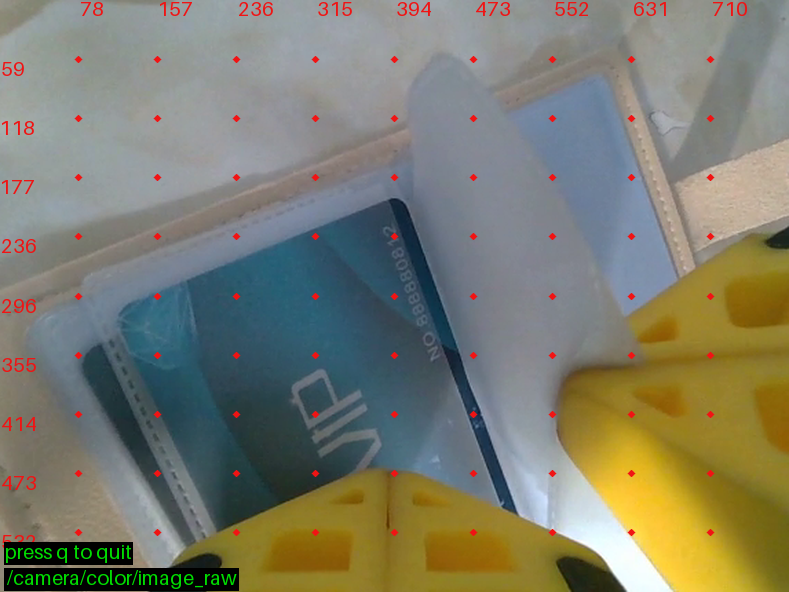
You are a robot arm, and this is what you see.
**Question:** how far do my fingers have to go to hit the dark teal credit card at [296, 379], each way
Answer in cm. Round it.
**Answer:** left 2 cm / up 2 cm / forward 1 cm

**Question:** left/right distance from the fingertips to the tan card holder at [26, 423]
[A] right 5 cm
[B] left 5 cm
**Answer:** [B] left 5 cm

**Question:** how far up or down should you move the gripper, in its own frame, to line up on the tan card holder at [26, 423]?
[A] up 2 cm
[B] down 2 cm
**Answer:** [A] up 2 cm

